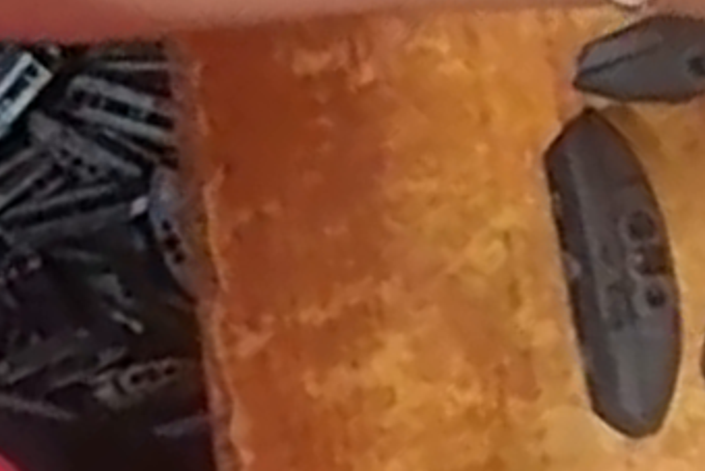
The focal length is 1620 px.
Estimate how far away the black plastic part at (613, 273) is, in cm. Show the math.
Opposite edges: (587, 106), (650, 434)
True size ≈ 7.5 cm
Apparent size = √((650 − 587)² + (434 − 106)²) = 334 px
Distance from the camera = focal length × true size ÷ apparent size = 1620 × 7.5 ÷ 334 = 36.4 cm
